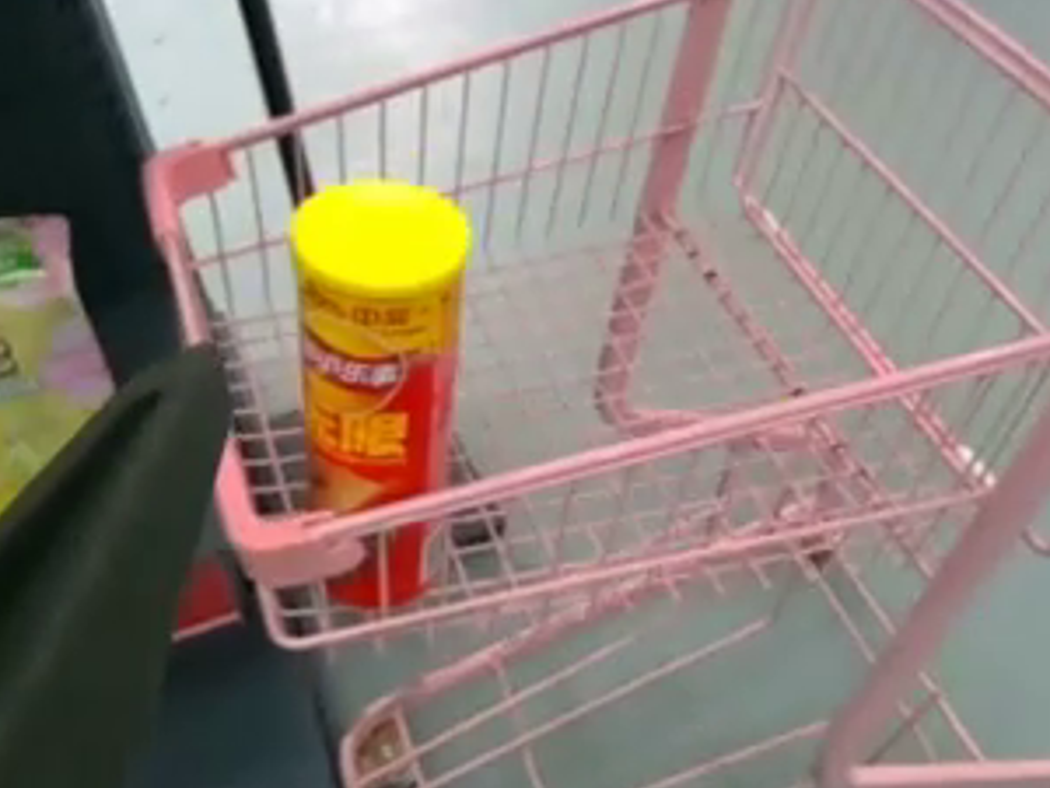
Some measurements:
Which is nearer to the camera, would you say: the pink cart or the yellow lid?
=> yellow lid
the yellow lid how wide
Answer in centimeters. Number only.
=> 6.6
